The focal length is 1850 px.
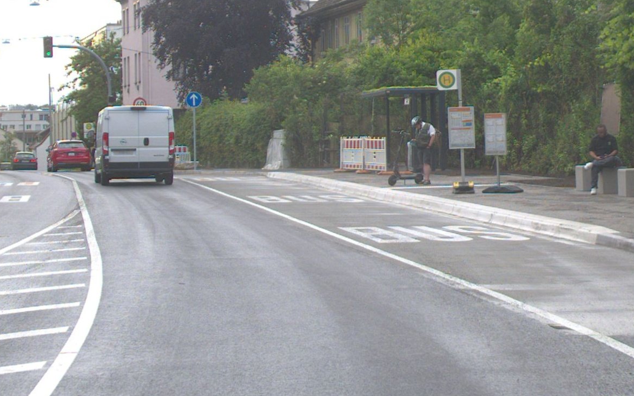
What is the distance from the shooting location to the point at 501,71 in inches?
2236

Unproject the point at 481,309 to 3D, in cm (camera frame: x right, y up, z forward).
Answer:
(137, -92, 1542)

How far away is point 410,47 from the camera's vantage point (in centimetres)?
6954

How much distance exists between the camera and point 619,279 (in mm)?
18600

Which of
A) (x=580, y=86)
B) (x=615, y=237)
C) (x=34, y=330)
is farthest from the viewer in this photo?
(x=580, y=86)

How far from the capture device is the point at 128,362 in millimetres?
12057

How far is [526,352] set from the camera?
1240 cm

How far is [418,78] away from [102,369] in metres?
50.8

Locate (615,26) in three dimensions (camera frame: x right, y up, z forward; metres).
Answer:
(6.88, 3.93, 42.36)

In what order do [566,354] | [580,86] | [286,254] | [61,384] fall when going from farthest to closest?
1. [580,86]
2. [286,254]
3. [566,354]
4. [61,384]

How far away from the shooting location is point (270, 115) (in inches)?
2797

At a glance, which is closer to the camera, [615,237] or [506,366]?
[506,366]

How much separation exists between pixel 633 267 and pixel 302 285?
168 inches

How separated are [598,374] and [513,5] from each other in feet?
155

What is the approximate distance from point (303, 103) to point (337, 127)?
3011 mm

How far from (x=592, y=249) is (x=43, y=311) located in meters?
9.23

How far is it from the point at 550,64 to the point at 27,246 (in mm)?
28860

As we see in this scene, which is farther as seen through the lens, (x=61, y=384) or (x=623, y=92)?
(x=623, y=92)

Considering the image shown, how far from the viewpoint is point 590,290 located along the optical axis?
17314 millimetres

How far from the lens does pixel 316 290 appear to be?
17361 millimetres

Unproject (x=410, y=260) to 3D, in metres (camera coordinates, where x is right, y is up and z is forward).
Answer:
(1.07, -0.71, 21.22)

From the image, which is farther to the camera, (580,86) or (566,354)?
(580,86)

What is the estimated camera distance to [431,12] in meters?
68.1
